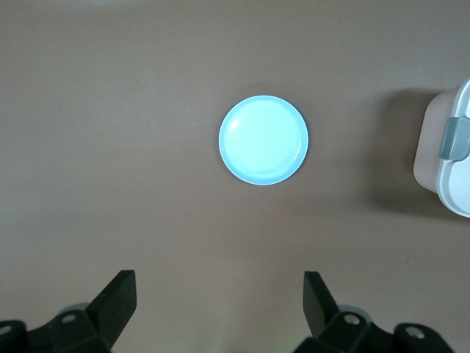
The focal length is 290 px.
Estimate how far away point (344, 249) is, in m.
0.633
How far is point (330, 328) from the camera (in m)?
0.102
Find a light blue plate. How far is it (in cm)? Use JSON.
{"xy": [263, 136], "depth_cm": 60.3}
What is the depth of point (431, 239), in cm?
61.2
